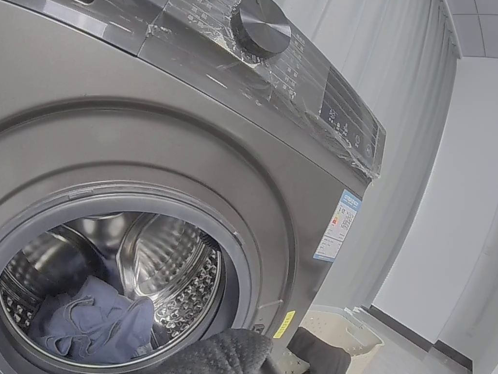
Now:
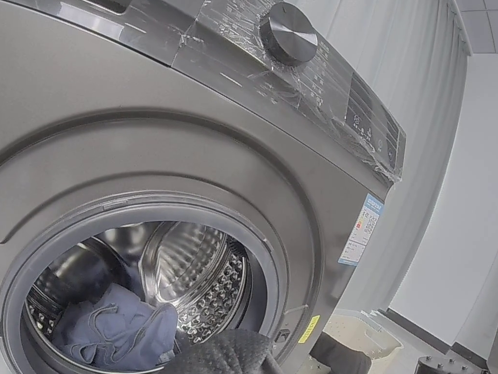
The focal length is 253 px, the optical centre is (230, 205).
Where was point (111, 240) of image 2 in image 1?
[89, 232]
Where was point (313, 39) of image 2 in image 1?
[287, 30]
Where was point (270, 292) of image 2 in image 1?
[242, 286]
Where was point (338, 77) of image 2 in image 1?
[313, 71]
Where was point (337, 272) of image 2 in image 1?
[314, 267]
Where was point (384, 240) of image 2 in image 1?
[368, 238]
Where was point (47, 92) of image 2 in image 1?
[15, 81]
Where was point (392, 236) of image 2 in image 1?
[376, 234]
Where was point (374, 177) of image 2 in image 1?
[351, 172]
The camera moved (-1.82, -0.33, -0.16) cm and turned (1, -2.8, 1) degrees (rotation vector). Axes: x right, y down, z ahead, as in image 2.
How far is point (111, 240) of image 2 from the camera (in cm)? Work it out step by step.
Match in image 1: (89, 232)
Lens distortion: too large to triangulate
Estimated depth ≈ 47.9 cm
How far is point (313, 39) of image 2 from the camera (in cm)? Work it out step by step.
Match in image 1: (287, 30)
Lens distortion: too large to triangulate
Estimated depth ≈ 20.5 cm
